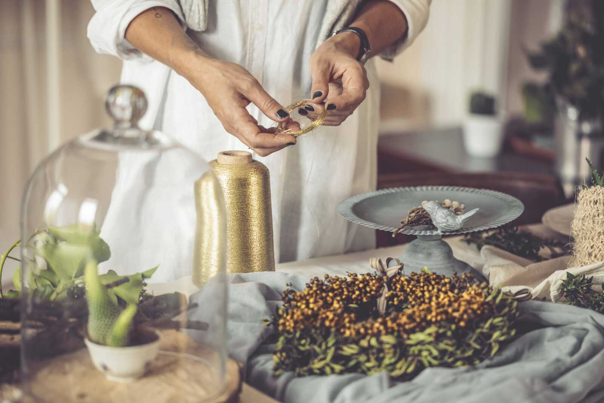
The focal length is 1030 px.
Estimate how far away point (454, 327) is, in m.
1.181
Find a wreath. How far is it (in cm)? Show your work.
Pixel: (390, 323)
Edge pixels: (269, 325), (517, 314)
Apparent size = √((517 - 269)² + (325 - 314)²) = 248 px
Physical size ≈ 29.2 cm
Distance from the camera = focal length × physical size / apparent size = 1030 × 29.2 / 248 = 121.3 cm
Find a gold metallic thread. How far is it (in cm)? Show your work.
Pixel: (245, 215)
Edge pixels: (240, 151), (250, 271)
Apparent size = √((250 - 240)² + (271 - 151)²) = 120 px
Physical size ≈ 17.1 cm
Distance from the camera = focal length × physical size / apparent size = 1030 × 17.1 / 120 = 146.8 cm
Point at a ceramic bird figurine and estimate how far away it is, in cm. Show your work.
Pixel: (447, 217)
Edge pixels: (423, 207), (467, 220)
Apparent size = √((467 - 423)² + (220 - 207)²) = 46 px
Physical size ≈ 6.1 cm
Distance from the camera = focal length × physical size / apparent size = 1030 × 6.1 / 46 = 136.6 cm
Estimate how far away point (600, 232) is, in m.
1.396
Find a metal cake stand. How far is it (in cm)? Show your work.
Pixel: (428, 235)
Edge pixels: (337, 211), (517, 217)
Apparent size = √((517 - 337)² + (217 - 211)²) = 180 px
Physical size ≈ 26.0 cm
Distance from the camera = focal length × physical size / apparent size = 1030 × 26.0 / 180 = 148.8 cm
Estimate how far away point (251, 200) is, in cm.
145.5
